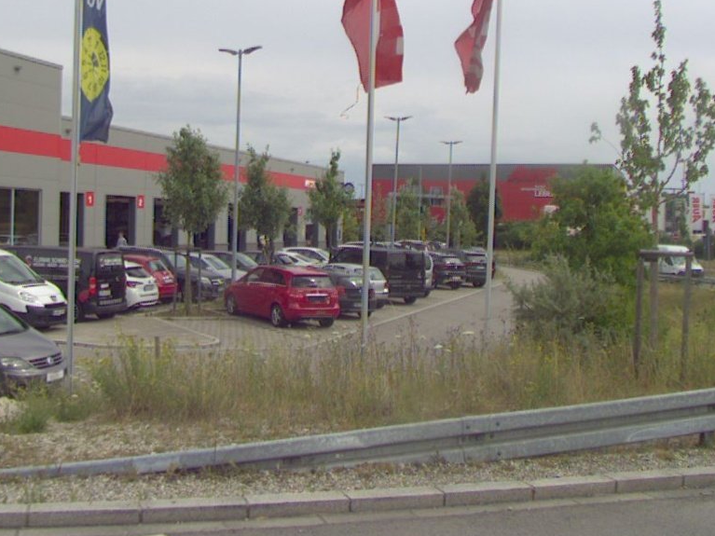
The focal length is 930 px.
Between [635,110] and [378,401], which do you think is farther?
[635,110]

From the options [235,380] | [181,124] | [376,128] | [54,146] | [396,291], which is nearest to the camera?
[235,380]

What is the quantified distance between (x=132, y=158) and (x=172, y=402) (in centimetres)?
4265

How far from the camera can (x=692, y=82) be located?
13234 millimetres

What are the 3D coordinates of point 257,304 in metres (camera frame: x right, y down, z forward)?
(-2.87, 0.99, 26.17)

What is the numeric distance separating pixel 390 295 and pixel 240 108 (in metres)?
10.6

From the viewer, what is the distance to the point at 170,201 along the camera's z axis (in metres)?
25.7

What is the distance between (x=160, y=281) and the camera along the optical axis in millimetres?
28137

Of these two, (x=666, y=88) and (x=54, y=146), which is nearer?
(x=666, y=88)

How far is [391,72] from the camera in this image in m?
15.3

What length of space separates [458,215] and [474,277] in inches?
691

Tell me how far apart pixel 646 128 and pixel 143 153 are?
40.5m

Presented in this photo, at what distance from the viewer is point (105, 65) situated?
1344cm

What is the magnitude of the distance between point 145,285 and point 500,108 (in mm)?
12695

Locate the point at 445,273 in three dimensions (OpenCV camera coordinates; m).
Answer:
(3.86, 0.25, 43.13)

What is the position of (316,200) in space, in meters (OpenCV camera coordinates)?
(-1.77, -2.67, 38.36)

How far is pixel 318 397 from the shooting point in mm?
8553

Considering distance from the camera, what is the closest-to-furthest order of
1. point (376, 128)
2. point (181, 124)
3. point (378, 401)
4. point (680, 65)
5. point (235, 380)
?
point (378, 401), point (235, 380), point (680, 65), point (376, 128), point (181, 124)

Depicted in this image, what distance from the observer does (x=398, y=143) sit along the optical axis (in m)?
47.4

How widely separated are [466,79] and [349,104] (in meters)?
4.08

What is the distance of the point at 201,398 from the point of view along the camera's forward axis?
7955 millimetres

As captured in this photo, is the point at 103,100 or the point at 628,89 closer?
the point at 628,89

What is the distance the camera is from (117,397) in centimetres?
846
